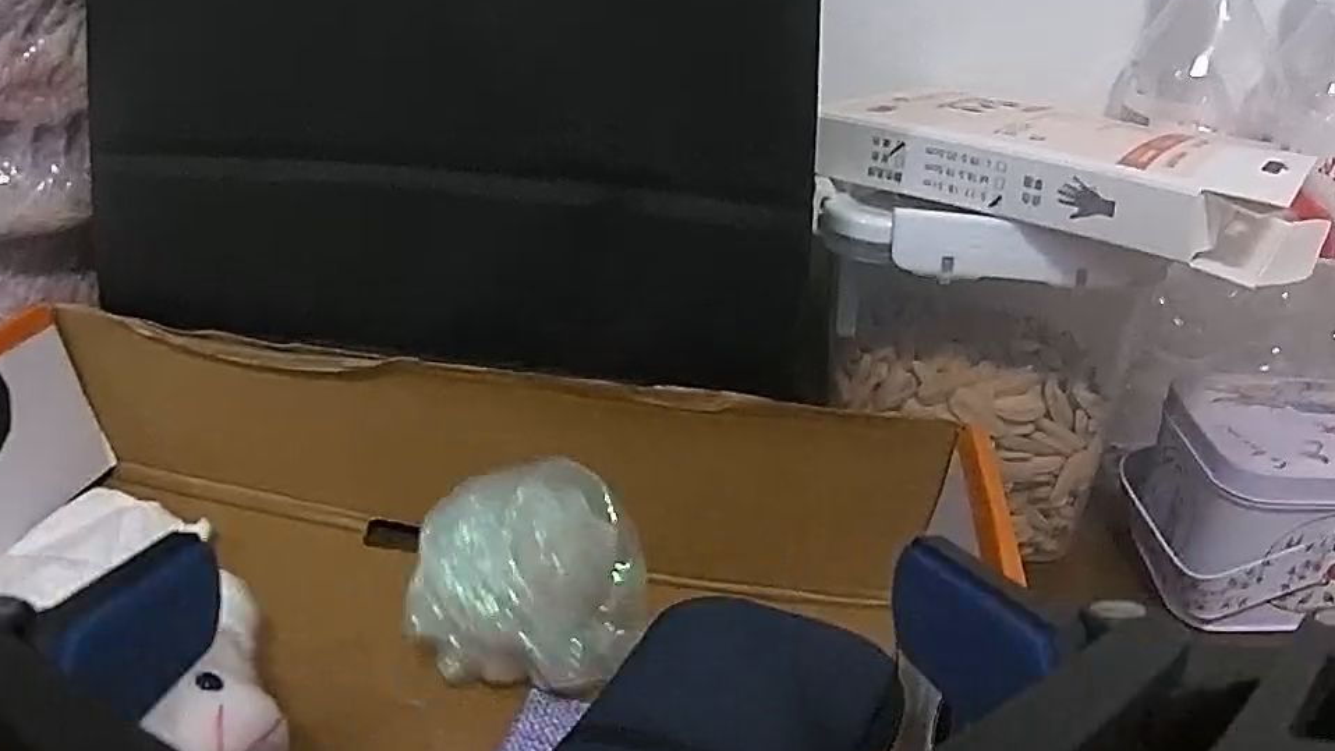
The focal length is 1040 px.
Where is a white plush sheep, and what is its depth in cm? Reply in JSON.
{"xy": [225, 709], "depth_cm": 21.0}
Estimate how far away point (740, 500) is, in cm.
30.6
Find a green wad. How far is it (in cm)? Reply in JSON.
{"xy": [531, 584], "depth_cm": 25.6}
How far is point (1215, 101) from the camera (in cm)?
32.9
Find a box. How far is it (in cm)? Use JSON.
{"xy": [559, 424], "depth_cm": 31.3}
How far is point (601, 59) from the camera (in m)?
0.293
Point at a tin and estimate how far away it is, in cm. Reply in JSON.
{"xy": [1284, 521], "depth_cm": 26.6}
